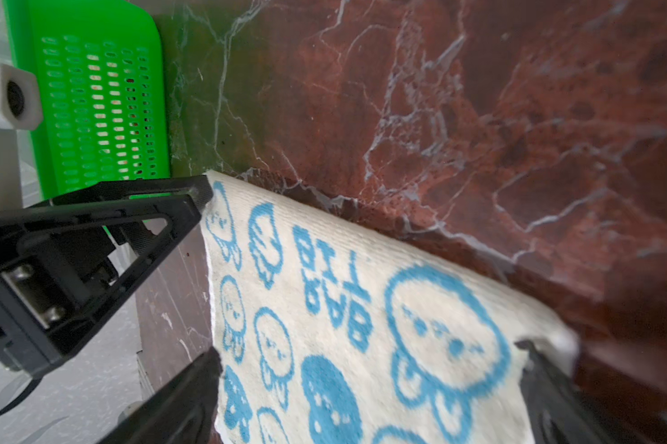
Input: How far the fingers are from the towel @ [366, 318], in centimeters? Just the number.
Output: 4.9
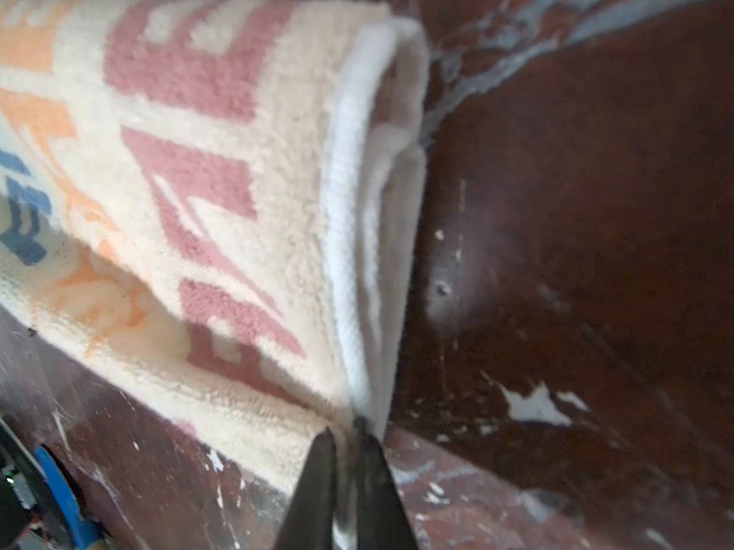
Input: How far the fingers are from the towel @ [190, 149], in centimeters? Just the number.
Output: 7.3
